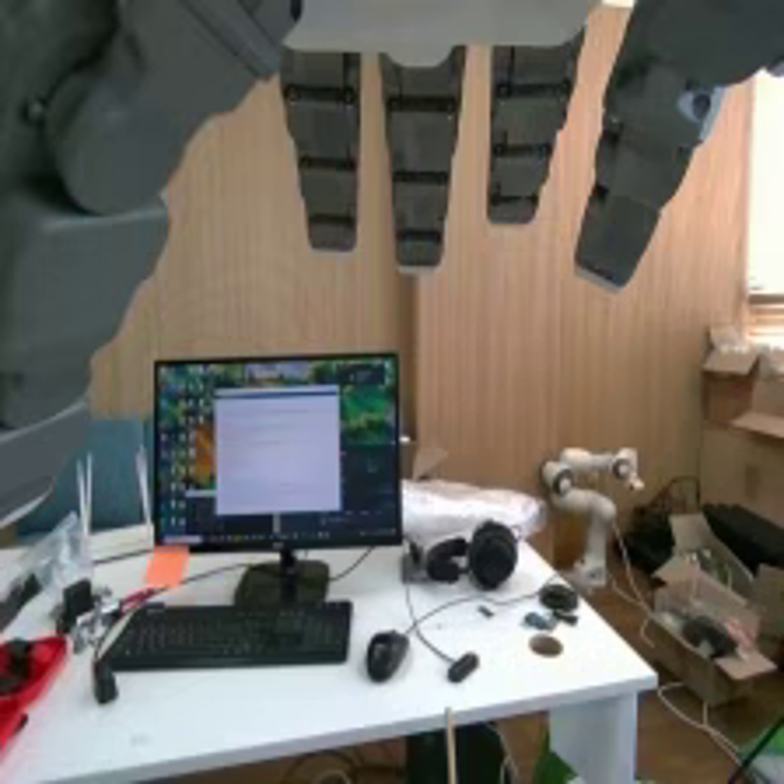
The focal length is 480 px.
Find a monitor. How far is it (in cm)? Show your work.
Pixel: (288, 456)
Edges: (154, 472), (395, 465)
Span in the image = √((395 - 154)² + (472 - 465)²) = 241 px
Real span ≈ 52.3 cm
Depth = focal length · real span / span in the image = 480 · 52.3 / 241 = 104.2 cm
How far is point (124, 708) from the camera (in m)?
0.746
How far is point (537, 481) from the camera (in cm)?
282.6
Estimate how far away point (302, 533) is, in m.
1.041
